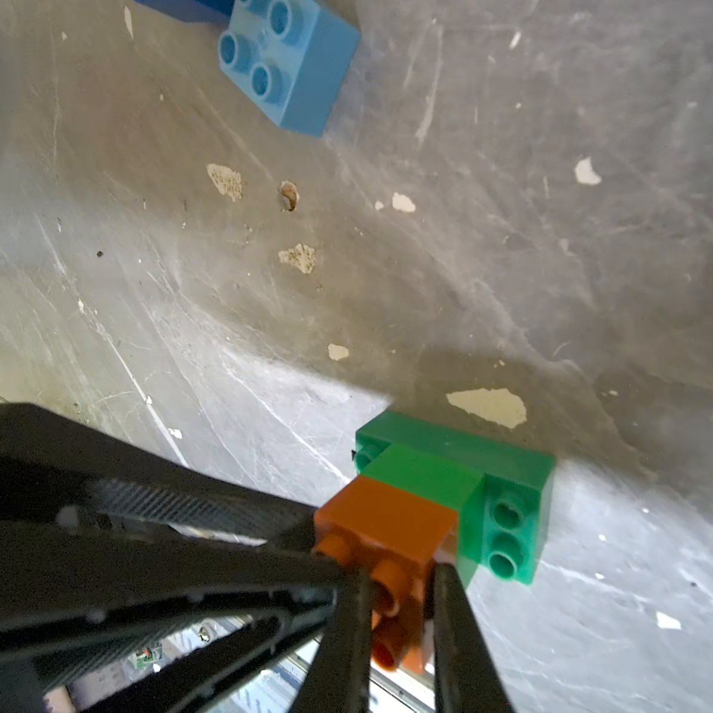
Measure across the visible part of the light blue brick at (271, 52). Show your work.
Actual size ≈ 3.8 cm
Edge pixels: (223, 33), (342, 80)
Size in pixels = √((342 - 223)² + (80 - 33)²) = 128 px
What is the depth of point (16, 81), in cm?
19.2
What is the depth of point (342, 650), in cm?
6.8
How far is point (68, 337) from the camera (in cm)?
24.0
